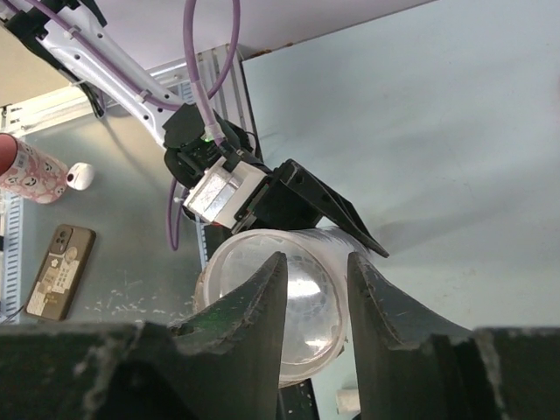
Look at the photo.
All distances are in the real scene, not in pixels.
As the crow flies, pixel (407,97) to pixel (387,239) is 10.1 inches.
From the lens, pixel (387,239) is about 22.6 inches away.
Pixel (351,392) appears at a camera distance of 19.9 inches.
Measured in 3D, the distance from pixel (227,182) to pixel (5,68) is 38.7 inches.
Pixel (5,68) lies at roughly 38.9 inches from the camera.
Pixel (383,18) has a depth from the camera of 27.6 inches.
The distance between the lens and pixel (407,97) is 25.1 inches.
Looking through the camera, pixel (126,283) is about 25.9 inches away.
